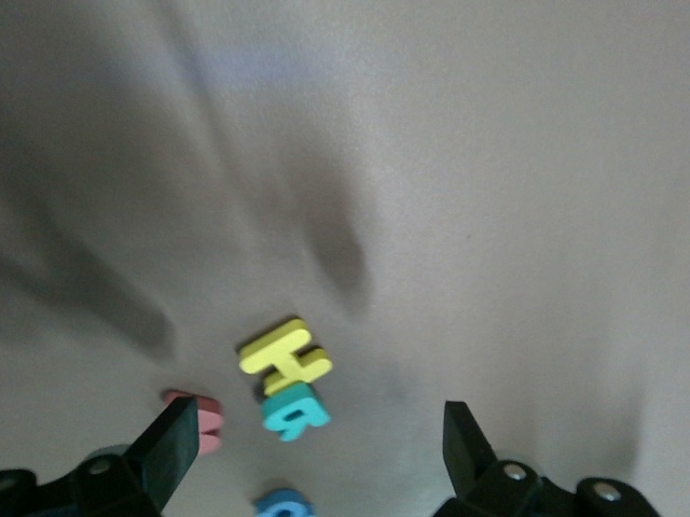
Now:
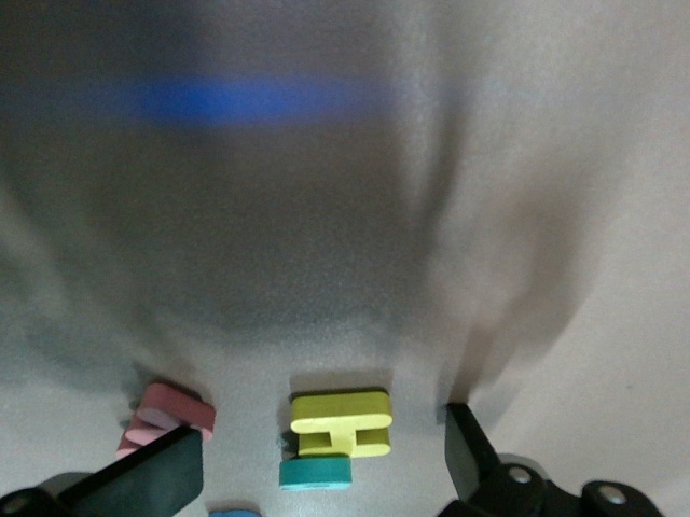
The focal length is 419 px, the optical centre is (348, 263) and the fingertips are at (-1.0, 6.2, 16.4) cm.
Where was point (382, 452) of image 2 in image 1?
[326, 368]
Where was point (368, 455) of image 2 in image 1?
[317, 374]
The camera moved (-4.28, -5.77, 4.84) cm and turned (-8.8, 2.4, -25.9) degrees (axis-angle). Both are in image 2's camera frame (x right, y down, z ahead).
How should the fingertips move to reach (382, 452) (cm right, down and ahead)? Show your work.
Same point in image 1: (326, 368)
Lens distortion: small
With the camera's turn undone = (326, 368) rotated by (8.8, -2.4, 25.9) degrees = (281, 281)
Parallax in y = 281 - 452 = -171 px
Pixels from centre = 281 - 263 = 18 px
Depth = (focal length * move down - pixels from centre * move ahead) / parallax = (419 * (-5.77) - 18 * 4.84) / (-171) = (-2417.63 - 87.12) / (-171) = -2504.75 / (-171) = 14.6 cm
Right of the camera = (x - centre x) * depth / focal length = (382 - 348) * 14.6 / 419 = 1.2 cm
Down from the camera = (y - centre y) * depth / focal length = (452 - 263) * 14.6 / 419 = 6.6 cm
Offset = (right, down, depth) - fingertips = (1.2, 6.6, 14.6) - (-1.0, 6.2, 16.4) = (2.2, 0.4, -1.8) cm
Would the fingertips close on that exact spot? maybe
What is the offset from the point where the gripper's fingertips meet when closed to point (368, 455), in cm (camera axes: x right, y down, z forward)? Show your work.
Same point in image 1: (317, 374)
Lens distortion: small
With the camera's turn undone = (317, 374) rotated by (8.8, -2.4, 25.9) degrees = (270, 282)
Parallax in y = 282 - 455 = -173 px
Pixels from centre = 282 - 263 = 19 px
Depth = (focal length * move down - pixels from centre * move ahead) / parallax = (419 * (-5.77) - 19 * 4.84) / (-173) = (-2417.63 - 91.96) / (-173) = -2509.59 / (-173) = 14.5 cm
Right of the camera = (x - centre x) * depth / focal length = (368 - 348) * 14.5 / 419 = 0.7 cm
Down from the camera = (y - centre y) * depth / focal length = (455 - 263) * 14.5 / 419 = 6.6 cm
Offset = (right, down, depth) - fingertips = (0.7, 6.6, 14.5) - (-1.0, 6.2, 16.4) = (1.7, 0.4, -1.9) cm
Would the fingertips close on that exact spot? yes
